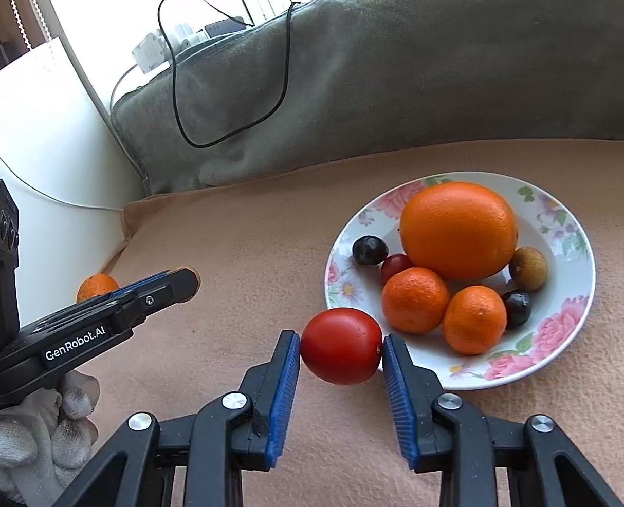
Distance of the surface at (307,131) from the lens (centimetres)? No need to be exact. Somewhere near 31 cm.
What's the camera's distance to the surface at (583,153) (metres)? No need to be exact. Roughly 0.22 m from the viewpoint.
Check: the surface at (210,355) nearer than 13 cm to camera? No.
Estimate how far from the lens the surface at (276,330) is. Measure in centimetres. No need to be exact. About 24 cm from the camera.
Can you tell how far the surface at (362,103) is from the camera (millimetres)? The surface at (362,103) sits about 273 mm away.
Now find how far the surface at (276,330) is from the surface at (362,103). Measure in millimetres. It's about 216 mm.
